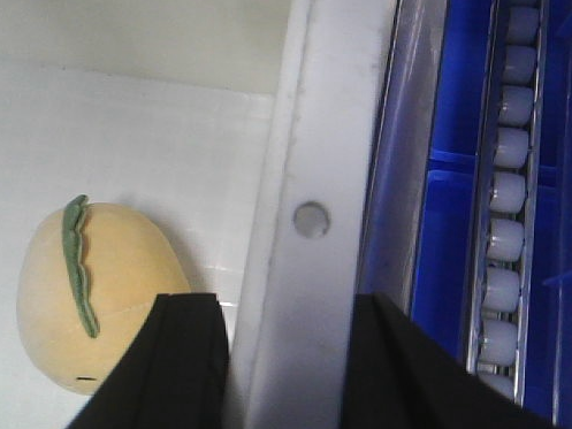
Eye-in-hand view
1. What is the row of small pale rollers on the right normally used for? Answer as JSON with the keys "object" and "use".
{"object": "row of rollers", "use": "letting items slide or roll along easily"}
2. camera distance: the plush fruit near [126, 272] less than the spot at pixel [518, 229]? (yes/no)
yes
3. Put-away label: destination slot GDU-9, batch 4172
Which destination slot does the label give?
The label gives destination slot GDU-9.
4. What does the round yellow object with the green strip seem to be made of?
It seems to be made of soft fabric.
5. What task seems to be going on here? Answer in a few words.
Picking or placing an item
